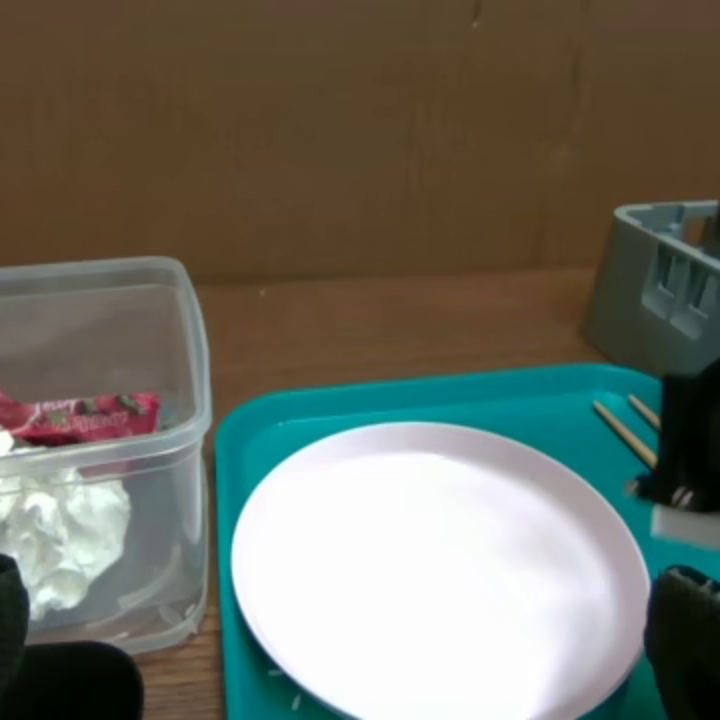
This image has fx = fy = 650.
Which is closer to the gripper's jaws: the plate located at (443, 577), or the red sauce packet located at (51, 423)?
the plate
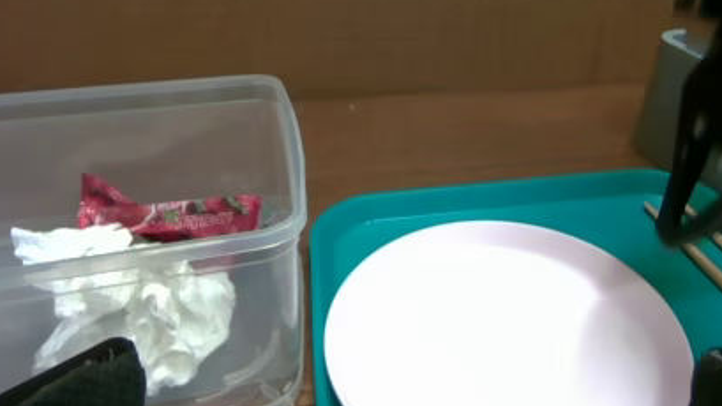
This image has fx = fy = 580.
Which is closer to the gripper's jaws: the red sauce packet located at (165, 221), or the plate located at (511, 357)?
the plate
